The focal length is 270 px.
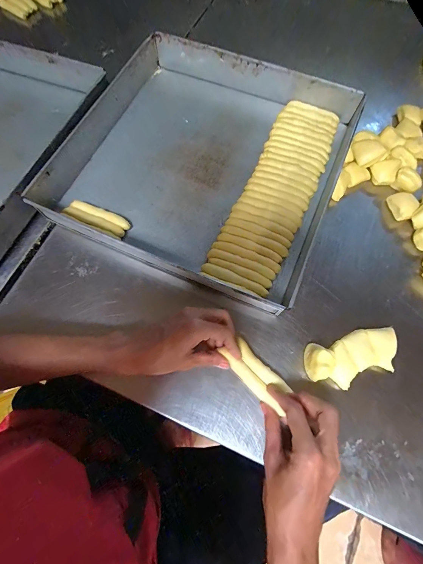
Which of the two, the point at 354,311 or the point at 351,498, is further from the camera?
the point at 354,311

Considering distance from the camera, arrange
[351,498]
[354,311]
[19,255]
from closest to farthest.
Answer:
1. [351,498]
2. [354,311]
3. [19,255]

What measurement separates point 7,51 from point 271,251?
2.194 feet

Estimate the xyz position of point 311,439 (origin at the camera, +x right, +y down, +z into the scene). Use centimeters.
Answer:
(10.6, 16.5, 28.1)

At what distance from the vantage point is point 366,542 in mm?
948

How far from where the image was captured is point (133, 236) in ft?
1.417

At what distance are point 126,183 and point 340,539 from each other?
4.400 feet

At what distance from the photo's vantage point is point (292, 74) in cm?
47.0

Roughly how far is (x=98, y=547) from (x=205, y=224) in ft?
1.437

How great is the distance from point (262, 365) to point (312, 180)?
1.024ft

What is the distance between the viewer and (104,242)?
42.0cm

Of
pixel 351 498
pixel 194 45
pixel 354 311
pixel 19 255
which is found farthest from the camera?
pixel 194 45

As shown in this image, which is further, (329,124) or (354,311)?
(329,124)

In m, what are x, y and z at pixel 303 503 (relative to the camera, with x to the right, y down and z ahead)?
(0.087, 0.209, 0.253)

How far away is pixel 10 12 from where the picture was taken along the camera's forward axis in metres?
0.654

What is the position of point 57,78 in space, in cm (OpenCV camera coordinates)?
(-31.5, -41.6, 54.8)

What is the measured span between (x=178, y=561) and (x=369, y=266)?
50.9cm

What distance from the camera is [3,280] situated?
431mm

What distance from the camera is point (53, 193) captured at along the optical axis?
43.7cm

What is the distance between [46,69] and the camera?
527 millimetres

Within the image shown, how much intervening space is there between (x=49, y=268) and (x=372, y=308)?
49.1 centimetres

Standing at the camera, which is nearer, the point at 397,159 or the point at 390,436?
the point at 390,436

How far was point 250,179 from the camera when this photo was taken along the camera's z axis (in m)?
0.447
